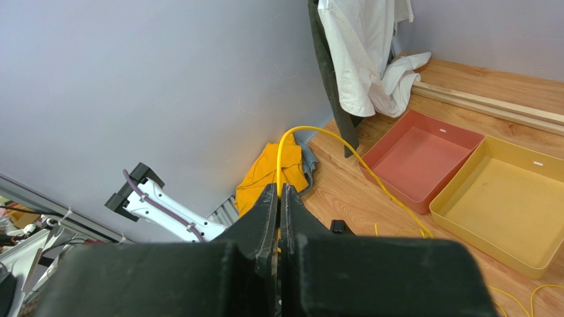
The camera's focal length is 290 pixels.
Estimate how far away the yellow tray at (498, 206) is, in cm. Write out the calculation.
True span ≈ 20.6 cm
Edge pixels: (482, 250), (539, 153)
Span in the image = √((539 − 482)² + (250 − 153)²) = 113 px
Depth = focal length × true span / span in the image = 290 × 20.6 / 113 = 52.9 cm
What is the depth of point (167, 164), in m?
0.785
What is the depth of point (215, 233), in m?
0.473
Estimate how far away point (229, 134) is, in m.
0.840
